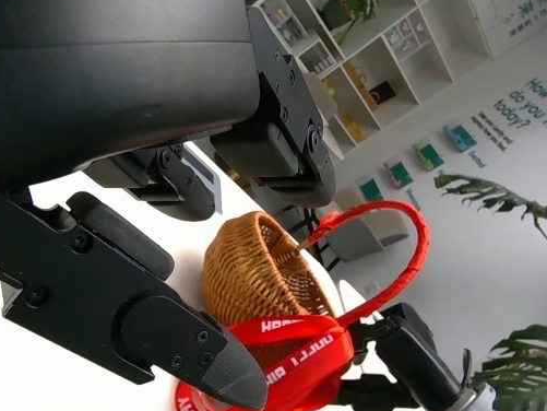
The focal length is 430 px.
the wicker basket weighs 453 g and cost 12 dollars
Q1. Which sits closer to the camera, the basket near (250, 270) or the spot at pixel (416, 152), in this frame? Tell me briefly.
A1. The basket near (250, 270) is nearer the lens.

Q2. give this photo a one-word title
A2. gripper

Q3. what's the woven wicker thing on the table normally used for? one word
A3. carrying

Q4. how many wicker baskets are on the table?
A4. just one

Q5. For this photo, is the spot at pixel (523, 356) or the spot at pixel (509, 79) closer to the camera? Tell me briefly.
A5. The spot at pixel (523, 356) is in front.

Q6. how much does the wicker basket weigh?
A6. 453 g

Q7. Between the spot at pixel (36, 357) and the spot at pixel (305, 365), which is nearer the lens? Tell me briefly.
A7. The closer one is the spot at pixel (36, 357).

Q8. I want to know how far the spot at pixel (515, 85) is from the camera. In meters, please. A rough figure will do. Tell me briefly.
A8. I'd estimate 3.5m.

